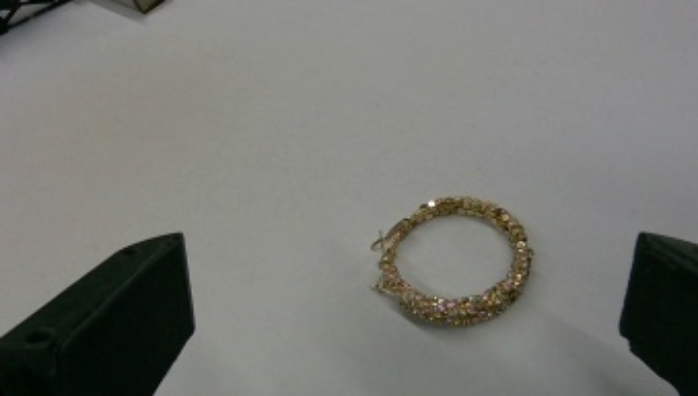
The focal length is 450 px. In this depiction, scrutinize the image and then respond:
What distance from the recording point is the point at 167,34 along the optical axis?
304mm

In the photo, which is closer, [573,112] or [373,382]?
[373,382]

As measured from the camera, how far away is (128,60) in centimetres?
29.2

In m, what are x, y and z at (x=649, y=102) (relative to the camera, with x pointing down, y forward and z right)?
(-0.035, 0.161, 0.110)

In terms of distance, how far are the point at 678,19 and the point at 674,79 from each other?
0.138 ft

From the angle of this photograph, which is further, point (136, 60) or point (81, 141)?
point (136, 60)

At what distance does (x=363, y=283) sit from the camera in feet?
0.462

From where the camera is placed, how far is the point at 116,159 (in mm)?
222

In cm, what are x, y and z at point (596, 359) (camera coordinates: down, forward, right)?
(4.1, 10.8, 6.2)

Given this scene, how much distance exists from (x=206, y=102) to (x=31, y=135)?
11.1 cm

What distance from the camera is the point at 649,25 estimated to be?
0.189 meters

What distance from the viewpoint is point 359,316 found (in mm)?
133

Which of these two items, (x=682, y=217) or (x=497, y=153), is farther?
(x=497, y=153)

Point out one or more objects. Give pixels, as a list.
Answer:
- bracelet (449, 308)

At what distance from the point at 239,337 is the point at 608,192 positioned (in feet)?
0.411

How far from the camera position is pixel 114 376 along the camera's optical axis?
0.065 meters

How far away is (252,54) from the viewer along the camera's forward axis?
25.8cm

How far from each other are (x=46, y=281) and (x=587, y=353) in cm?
19.2
